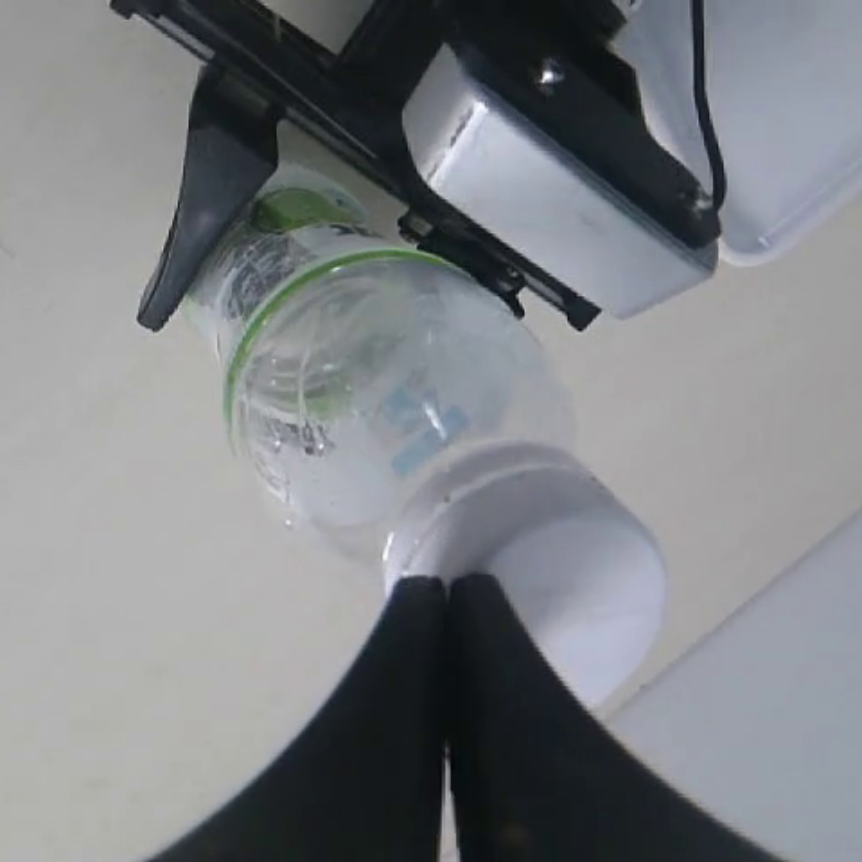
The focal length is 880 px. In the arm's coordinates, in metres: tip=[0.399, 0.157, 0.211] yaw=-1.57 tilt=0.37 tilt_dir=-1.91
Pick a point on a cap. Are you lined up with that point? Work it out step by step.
Cap: at (577, 575)
Going straight down, the gripper lands at: (368, 491)
Gap right in the image: about 0.018 m
Gap up in the image: about 0.008 m (measured in the arm's xy plane; from this camera angle, the point appears below the landing spot)
Image right, in the arm's axes = (cos(yaw), sin(yaw)) = (cos(-1.57), sin(-1.57)) = (0.001, -1.000)
Image up, in the arm's axes = (-sin(yaw), cos(yaw)) = (1.000, 0.001)
Move = gap right * image right + gap up * image up = 0.018 * (0.001, -1.000) + 0.008 * (1.000, 0.001) = (0.008, -0.018) m
New position = tip + move = (0.399, 0.157) + (0.008, -0.018) = (0.407, 0.139) m
Length of the move = sqrt(0.008^2 + (-0.018)^2) = 0.01970 m
Lined up (within 0.02 m)? 0.01970 < 0.02, so yes
